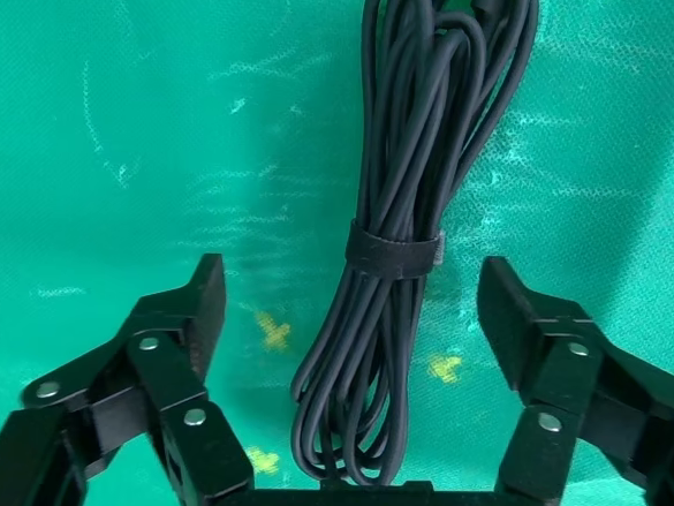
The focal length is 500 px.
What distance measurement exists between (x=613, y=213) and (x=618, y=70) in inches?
1.70

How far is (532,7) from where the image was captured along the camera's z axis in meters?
0.135

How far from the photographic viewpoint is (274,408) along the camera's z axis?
0.645 feet

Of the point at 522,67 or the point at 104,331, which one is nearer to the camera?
the point at 522,67

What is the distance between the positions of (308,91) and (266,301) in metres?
0.075

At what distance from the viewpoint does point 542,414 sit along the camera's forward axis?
0.308ft

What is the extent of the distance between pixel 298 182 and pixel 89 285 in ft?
0.298

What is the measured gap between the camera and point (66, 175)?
174 millimetres

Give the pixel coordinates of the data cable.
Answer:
(400,233)

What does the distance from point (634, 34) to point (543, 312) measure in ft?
0.282

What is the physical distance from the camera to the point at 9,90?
0.545 feet

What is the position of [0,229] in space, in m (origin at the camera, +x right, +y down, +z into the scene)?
(-0.126, -0.009, 0.183)

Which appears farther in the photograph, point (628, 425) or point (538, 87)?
point (538, 87)

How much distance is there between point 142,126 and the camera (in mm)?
166

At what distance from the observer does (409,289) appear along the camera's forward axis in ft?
0.514

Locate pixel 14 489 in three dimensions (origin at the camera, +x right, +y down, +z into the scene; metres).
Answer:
(-0.051, 0.037, 0.077)

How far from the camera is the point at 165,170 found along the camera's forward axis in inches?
6.69
